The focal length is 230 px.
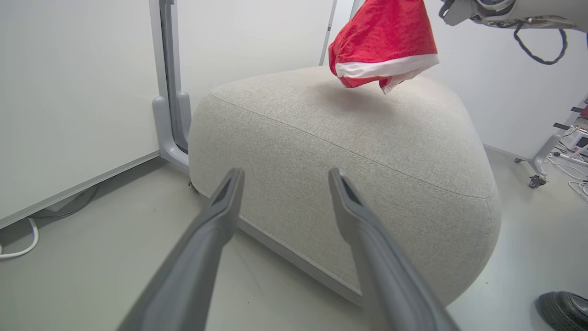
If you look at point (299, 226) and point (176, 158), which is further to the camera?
point (176, 158)

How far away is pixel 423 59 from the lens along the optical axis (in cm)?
30.9

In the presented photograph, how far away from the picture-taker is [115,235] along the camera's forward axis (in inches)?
19.89

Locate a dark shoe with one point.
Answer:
[562,310]

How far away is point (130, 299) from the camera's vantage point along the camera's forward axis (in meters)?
0.402

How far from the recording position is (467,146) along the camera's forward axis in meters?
0.354

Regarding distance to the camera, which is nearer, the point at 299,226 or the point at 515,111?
the point at 299,226

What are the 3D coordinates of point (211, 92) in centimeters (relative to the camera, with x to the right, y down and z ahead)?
(-16.7, -13.7, 45.1)

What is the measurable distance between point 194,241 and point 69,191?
2.156 ft

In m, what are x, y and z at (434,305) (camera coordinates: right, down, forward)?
(0.032, 0.034, 0.050)

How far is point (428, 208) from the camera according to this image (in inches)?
10.78

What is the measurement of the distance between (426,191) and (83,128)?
0.676 metres

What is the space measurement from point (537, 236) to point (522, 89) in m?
0.781

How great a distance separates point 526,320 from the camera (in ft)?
1.614

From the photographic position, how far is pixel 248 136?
378mm

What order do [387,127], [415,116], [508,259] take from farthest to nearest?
[508,259] → [415,116] → [387,127]

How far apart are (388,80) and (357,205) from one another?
0.345 metres

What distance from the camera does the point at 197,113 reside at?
0.448 m

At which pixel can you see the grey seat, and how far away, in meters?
(367, 138), 0.326 meters
